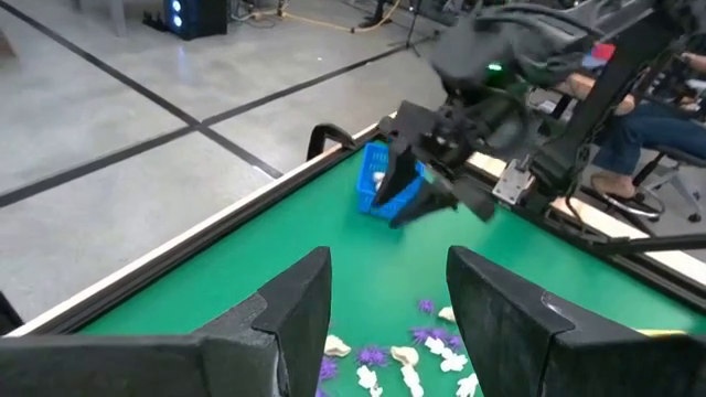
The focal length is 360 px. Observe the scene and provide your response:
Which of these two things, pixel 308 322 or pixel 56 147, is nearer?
pixel 308 322

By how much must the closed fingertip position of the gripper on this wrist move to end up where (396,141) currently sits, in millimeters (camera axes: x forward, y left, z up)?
(300, -35, 88)

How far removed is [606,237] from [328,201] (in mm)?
546

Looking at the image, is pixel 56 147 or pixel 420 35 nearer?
pixel 56 147

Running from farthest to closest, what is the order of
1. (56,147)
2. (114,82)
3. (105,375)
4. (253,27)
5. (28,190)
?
(253,27) → (114,82) → (56,147) → (28,190) → (105,375)

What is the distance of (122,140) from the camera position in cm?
187.4

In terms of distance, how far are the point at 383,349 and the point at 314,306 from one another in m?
0.399

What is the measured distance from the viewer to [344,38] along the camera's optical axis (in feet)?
13.154

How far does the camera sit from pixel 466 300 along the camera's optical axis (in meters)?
0.091

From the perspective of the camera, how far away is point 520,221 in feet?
2.373

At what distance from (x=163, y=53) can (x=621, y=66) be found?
3077 millimetres

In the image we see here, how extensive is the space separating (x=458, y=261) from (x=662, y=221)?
281.1 centimetres

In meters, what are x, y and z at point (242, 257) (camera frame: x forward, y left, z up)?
(0.507, 0.163, -0.079)

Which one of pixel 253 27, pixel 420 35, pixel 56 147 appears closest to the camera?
pixel 56 147

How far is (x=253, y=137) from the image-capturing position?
2.169 metres

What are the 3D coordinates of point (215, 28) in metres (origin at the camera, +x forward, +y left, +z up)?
(3.190, 1.272, 1.566)

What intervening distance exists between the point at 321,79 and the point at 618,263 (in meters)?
2.748

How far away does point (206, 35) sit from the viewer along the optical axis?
10.409ft

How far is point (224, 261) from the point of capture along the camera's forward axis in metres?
0.494

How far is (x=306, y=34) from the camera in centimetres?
381.4

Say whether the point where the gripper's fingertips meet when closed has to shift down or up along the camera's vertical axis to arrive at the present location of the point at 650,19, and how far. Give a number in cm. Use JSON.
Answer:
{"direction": "up", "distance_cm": 25.7}

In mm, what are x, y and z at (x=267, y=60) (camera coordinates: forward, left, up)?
(3089, 776, 1232)

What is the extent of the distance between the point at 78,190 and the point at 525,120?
1.833 metres

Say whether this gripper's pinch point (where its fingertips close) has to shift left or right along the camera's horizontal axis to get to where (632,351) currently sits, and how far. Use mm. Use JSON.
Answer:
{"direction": "right", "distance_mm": 23}

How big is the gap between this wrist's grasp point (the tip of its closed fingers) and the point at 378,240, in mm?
486

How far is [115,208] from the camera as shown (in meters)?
1.522

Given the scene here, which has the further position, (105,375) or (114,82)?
(114,82)
